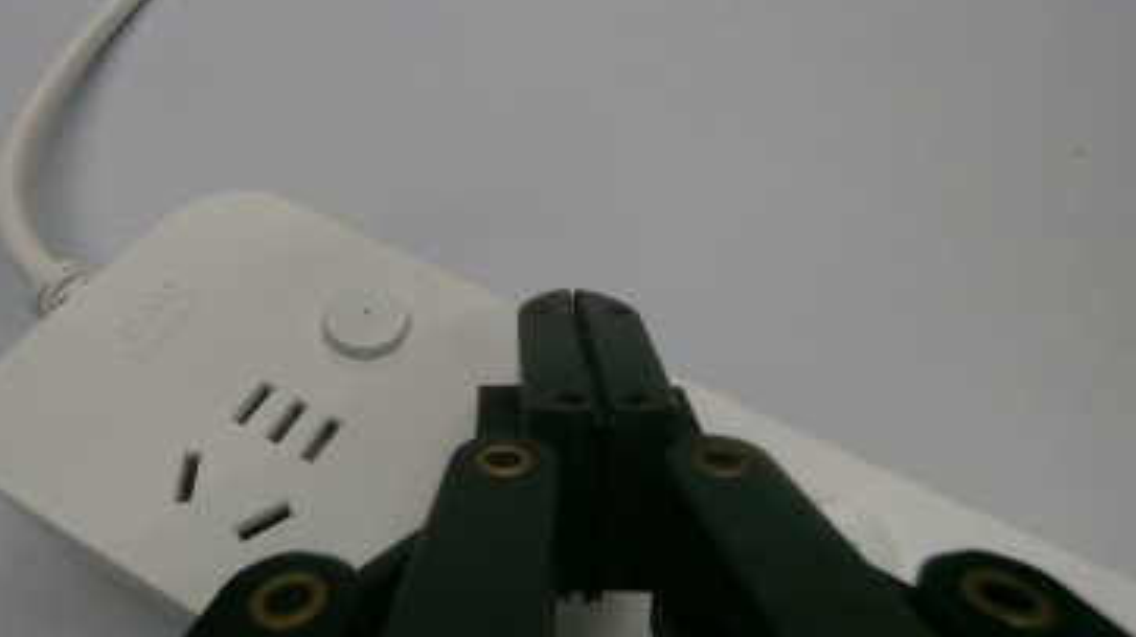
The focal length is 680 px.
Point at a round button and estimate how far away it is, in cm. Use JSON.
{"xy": [365, 321], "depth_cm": 11.5}
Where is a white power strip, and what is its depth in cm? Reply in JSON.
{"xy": [218, 422], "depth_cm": 10.4}
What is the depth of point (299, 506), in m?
0.098
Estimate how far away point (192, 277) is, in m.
0.120
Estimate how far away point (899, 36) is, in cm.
24.8
